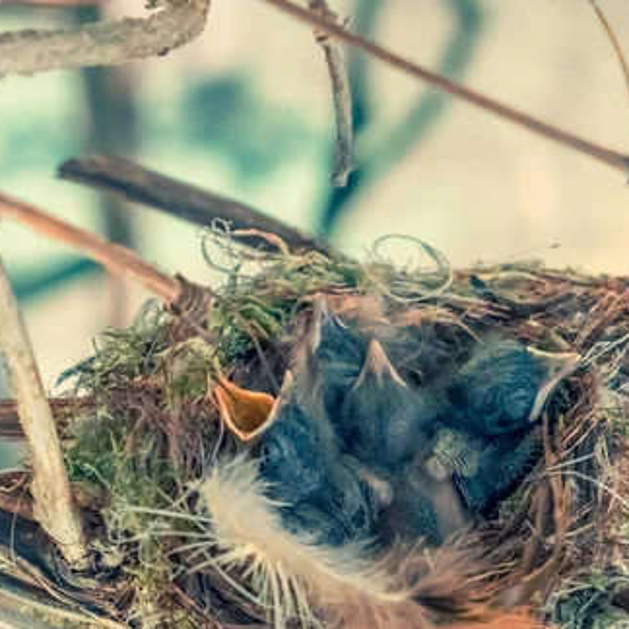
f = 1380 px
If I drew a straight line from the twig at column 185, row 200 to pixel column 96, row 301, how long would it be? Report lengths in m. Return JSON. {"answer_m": 0.073}
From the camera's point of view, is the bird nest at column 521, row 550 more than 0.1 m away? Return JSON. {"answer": true}
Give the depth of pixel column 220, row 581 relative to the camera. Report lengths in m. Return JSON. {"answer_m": 0.213}
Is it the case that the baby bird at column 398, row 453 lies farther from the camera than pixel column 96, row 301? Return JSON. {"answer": false}
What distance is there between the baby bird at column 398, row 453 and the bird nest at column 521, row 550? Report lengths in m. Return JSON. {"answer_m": 0.036}
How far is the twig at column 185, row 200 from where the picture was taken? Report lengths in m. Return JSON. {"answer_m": 0.269}
